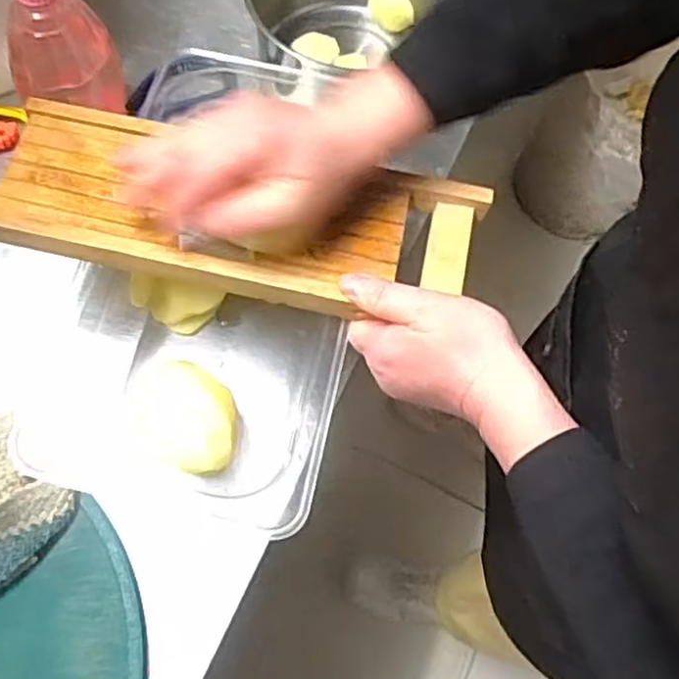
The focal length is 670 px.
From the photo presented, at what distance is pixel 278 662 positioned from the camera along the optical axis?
1154 millimetres

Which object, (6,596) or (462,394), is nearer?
(462,394)

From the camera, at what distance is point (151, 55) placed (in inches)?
23.55

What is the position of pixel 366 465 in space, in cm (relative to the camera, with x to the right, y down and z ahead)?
(4.6, 23.2, 125.1)

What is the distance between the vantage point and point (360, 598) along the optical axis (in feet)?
3.915

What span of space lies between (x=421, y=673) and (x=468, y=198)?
1.028m

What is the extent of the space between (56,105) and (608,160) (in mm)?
1117

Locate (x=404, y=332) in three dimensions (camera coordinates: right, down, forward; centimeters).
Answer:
(3.4, -0.4, 37.7)

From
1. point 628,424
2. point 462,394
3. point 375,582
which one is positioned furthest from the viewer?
point 375,582

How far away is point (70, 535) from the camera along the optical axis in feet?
1.424

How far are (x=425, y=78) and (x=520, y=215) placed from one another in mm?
1143

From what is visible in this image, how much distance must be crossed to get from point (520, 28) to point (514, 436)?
20.6cm

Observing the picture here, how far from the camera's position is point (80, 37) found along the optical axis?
1.625ft

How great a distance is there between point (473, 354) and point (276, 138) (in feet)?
0.502

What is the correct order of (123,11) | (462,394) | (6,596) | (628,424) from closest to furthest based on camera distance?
(628,424), (462,394), (6,596), (123,11)

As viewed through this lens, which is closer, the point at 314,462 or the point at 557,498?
the point at 557,498

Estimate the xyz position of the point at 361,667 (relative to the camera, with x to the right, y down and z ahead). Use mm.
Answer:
(33, 571, 1188)

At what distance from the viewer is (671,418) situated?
0.248m

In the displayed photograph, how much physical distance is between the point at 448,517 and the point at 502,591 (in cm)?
60.1

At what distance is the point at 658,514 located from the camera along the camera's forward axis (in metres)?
0.250

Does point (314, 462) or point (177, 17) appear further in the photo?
point (177, 17)

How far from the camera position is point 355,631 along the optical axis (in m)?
1.188

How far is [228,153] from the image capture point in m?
0.347
